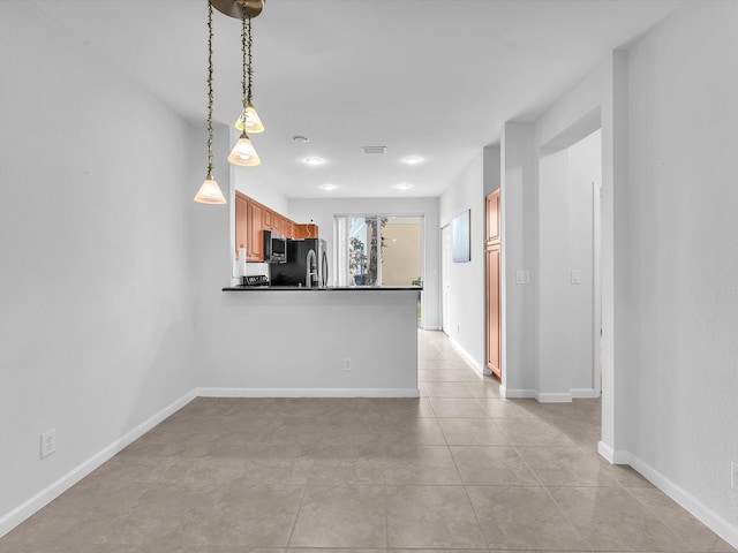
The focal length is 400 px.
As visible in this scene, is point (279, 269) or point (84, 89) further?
point (279, 269)

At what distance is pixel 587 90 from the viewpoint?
2.73 metres

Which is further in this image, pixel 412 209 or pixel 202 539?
pixel 412 209

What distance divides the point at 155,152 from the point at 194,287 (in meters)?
1.23

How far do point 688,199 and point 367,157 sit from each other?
11.0 feet

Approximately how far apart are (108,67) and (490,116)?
285 cm

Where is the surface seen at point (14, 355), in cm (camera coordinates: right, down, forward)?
(-167, 37, 189)

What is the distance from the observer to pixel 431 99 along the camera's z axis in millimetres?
3104

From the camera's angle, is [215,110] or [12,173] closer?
[12,173]

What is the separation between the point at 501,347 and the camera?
394 centimetres

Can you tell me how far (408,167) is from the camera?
17.1ft

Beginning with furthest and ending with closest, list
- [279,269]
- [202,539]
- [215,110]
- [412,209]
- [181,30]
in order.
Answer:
[412,209] → [279,269] → [215,110] → [181,30] → [202,539]

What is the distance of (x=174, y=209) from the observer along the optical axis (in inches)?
134

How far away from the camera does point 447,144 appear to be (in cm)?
424

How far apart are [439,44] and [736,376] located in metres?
2.22

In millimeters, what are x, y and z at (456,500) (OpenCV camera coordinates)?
(443, 1140, 2037)

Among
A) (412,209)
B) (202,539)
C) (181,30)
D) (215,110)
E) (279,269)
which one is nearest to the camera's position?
(202,539)

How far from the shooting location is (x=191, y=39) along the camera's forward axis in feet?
7.54

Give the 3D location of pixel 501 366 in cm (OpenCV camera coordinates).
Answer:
(129, 89, 392)

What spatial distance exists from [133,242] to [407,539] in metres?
2.52

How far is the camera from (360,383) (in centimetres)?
380

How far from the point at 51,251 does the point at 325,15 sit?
1892mm

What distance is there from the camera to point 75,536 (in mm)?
1783
